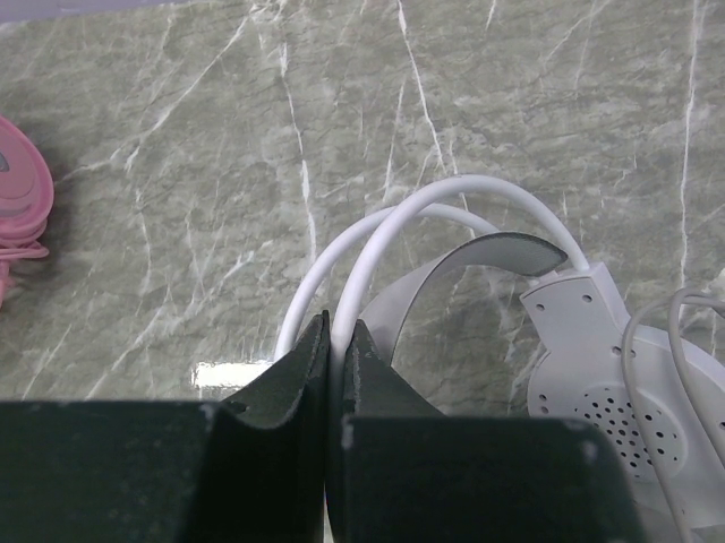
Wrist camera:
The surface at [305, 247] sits 31.2 centimeters from the camera.
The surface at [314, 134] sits 33.5 centimeters from the camera.
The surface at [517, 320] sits 28.3 centimeters from the camera.
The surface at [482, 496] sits 3.0 centimeters from the camera.
